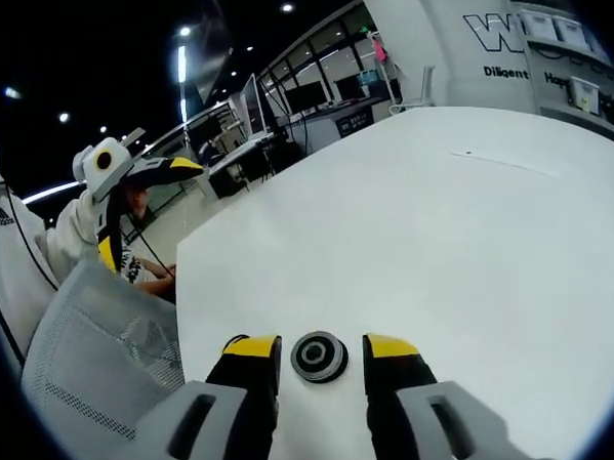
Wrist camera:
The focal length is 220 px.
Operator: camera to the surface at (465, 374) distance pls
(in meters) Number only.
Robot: 0.093
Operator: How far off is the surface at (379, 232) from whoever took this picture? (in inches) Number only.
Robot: 10.1
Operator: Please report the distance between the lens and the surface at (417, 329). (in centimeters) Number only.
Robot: 14.2
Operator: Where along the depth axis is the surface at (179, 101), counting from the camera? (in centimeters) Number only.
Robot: 370.8
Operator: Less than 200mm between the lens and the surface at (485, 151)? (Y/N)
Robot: N
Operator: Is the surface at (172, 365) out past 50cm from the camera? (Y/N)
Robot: N
